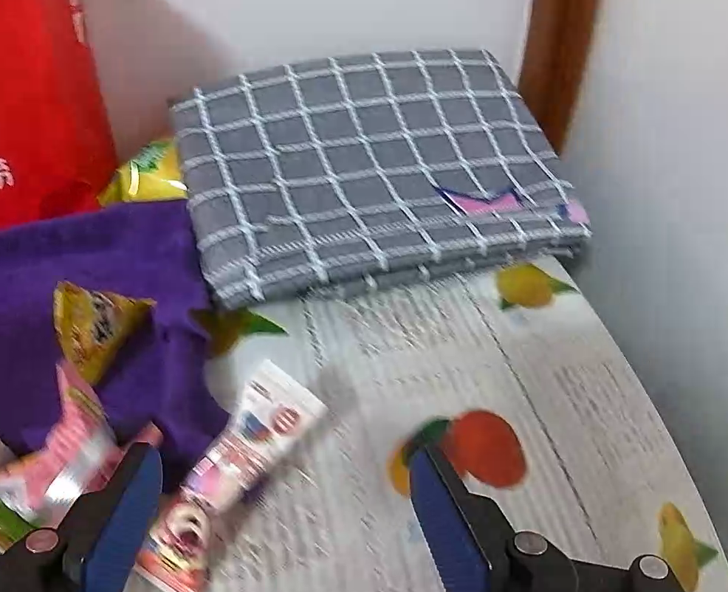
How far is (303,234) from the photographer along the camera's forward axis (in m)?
0.311

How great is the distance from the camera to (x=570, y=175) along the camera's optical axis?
1.621 feet

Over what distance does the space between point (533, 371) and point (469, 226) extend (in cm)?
12.0

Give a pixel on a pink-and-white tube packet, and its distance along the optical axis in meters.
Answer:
(255,446), 0.198 meters

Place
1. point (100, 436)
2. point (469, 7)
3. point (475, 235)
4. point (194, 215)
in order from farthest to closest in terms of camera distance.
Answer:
point (469, 7), point (475, 235), point (194, 215), point (100, 436)

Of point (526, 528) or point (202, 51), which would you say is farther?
point (202, 51)

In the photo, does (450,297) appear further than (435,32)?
No

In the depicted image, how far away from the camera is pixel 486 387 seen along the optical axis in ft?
0.899

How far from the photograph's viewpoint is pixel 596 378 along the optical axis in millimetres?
285

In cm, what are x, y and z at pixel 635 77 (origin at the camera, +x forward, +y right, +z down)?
(36.0, 28.1, -22.0)

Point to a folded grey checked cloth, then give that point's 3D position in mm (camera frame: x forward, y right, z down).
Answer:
(373, 165), at (370, 10, -108)

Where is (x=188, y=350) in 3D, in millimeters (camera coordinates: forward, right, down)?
(237, -96, 30)

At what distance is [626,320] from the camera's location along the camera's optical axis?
447mm

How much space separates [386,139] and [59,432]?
1.108ft

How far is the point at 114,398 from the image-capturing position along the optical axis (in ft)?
0.761

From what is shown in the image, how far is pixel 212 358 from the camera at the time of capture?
0.879 feet

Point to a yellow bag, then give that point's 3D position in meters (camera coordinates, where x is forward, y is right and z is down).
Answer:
(145, 176), at (0.341, -0.179, -0.104)

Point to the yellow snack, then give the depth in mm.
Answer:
[97, 328], 228 mm

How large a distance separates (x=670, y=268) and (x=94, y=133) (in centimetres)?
54.9

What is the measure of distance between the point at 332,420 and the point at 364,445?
0.023 meters

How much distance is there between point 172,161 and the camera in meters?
0.350
